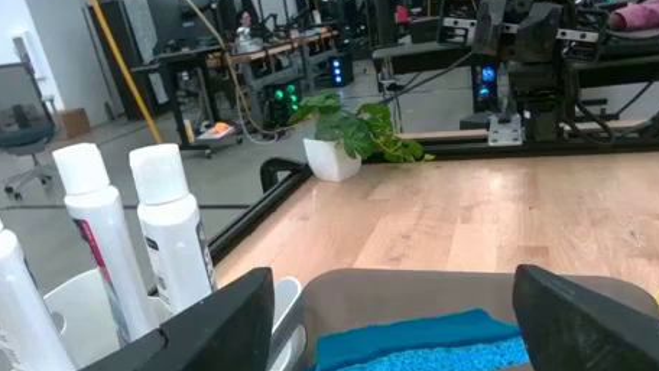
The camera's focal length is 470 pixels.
Prompt: The point at 369,299 is how far from the camera (centimetres)? Digits only.
Response: 31.0

Prompt: what is distance of the point at 19,107 to the camera
[centimetres] Digits only.
Response: 433.9

Prompt: Give me the depth of the point at 604,269. [centimetres] Digits only.
Response: 39.9

Prompt: Give the depth of the point at 270,120 relative to the camera. [centimetres] Digits only.
Response: 518.1

Prompt: What's the distance from my viewpoint to the point at 561,253 (centimetres)? Digits only.
Response: 43.6

